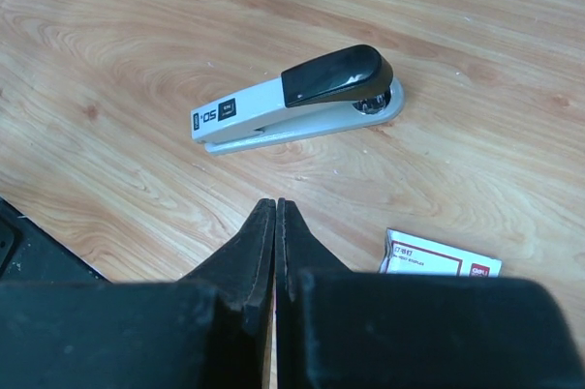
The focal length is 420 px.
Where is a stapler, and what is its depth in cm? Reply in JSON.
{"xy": [334, 95], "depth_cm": 25.1}
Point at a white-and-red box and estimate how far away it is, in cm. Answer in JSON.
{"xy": [416, 254], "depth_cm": 25.6}
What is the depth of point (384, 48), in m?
0.303
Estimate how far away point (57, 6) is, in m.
0.434
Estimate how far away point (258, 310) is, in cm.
5.6
